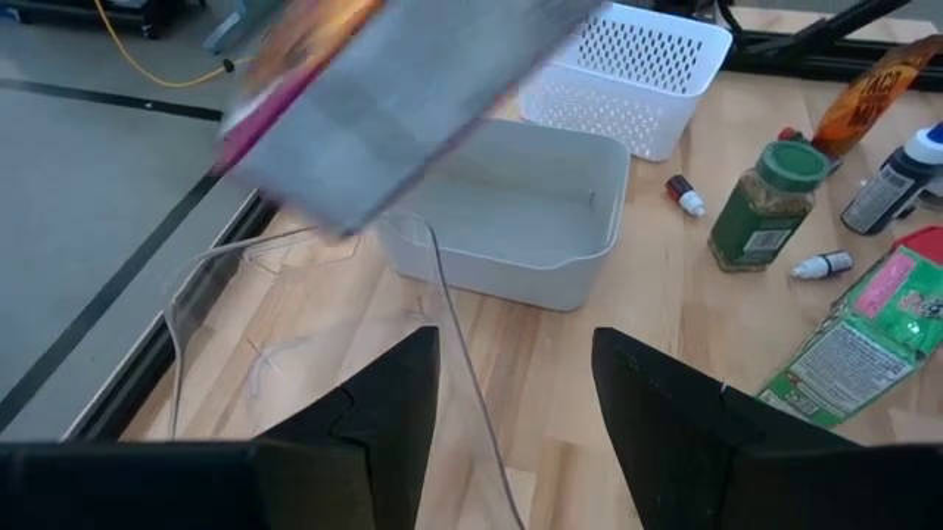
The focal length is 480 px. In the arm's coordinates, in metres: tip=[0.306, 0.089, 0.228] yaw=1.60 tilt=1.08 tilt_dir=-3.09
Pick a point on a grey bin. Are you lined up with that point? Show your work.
Grey bin: at (519, 199)
Where the gripper would land if lowered straight down: below the image
Gap right in the image ≈ 0.023 m
Gap up in the image ≈ 0.302 m
Image right, in the arm's axes = (cos(yaw), sin(yaw)) = (cos(1.60), sin(1.60)) = (-0.029, 1.000)
Image up, in the arm's axes = (-sin(yaw), cos(yaw)) = (-1.000, -0.029)
Move = gap right * image right + gap up * image up = 0.023 * (-0.029, 1.000) + 0.302 * (-1.000, -0.029) = (-0.303, 0.014) m
Target = tip + move = (0.306, 0.089) + (-0.303, 0.014) = (0.003, 0.103) m
Distance to move = sqrt((-0.303)^2 + 0.014^2) = 0.303 m
Lined up (within 0.02 m)? 0.303 >= 0.02, so no
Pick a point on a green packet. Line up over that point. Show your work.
Green packet: at (875, 339)
Where the gripper would land if lowered straight down: below the image
Gap right in the image ≈ 0.186 m
Gap up in the image ≈ 0.073 m
Image right, in the arm's axes = (cos(yaw), sin(yaw)) = (cos(1.60), sin(1.60)) = (-0.029, 1.000)
Image up, in the arm's axes = (-sin(yaw), cos(yaw)) = (-1.000, -0.029)
Move = gap right * image right + gap up * image up = 0.186 * (-0.029, 1.000) + 0.073 * (-1.000, -0.029) = (-0.078, 0.184) m
Target = tip + move = (0.306, 0.089) + (-0.078, 0.184) = (0.228, 0.273) m
Distance to move = sqrt((-0.078)^2 + 0.184^2) = 0.200 m
Lined up before the move (within 0.02 m)? 0.200 >= 0.02, so no
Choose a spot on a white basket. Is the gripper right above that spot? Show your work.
White basket: at (621, 86)
Where the gripper would land if lowered straight down: below the image
Gap right in the image ≈ 0.122 m
Gap up in the image ≈ 0.369 m
Image right, in the arm's axes = (cos(yaw), sin(yaw)) = (cos(1.60), sin(1.60)) = (-0.029, 1.000)
Image up, in the arm's axes = (-sin(yaw), cos(yaw)) = (-1.000, -0.029)
Move = gap right * image right + gap up * image up = 0.122 * (-0.029, 1.000) + 0.369 * (-1.000, -0.029) = (-0.373, 0.111) m
Target = tip + move = (0.306, 0.089) + (-0.373, 0.111) = (-0.067, 0.200) m
Distance to move = sqrt((-0.373)^2 + 0.111^2) = 0.389 m
Lined up (within 0.02 m)? 0.389 >= 0.02, so no
